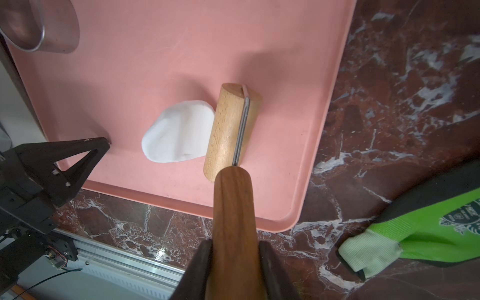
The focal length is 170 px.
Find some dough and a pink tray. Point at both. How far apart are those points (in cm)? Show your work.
Dough: pixel (175, 140), depth ≈ 17.8 cm
Pink tray: pixel (157, 54), depth ≈ 18.4 cm
Gap in the image plane ≈ 9.0 cm
Depth gap = 18.4 − 17.8 = 0.6 cm
Straight-line distance = √(gap in the image plane² + depth gap²) = √(9.0² + 0.6²) = 9.0 cm
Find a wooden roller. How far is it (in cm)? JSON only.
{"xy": [219, 158], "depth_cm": 16.3}
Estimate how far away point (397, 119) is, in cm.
16.0
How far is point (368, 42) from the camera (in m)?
0.14
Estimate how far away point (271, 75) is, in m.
0.17
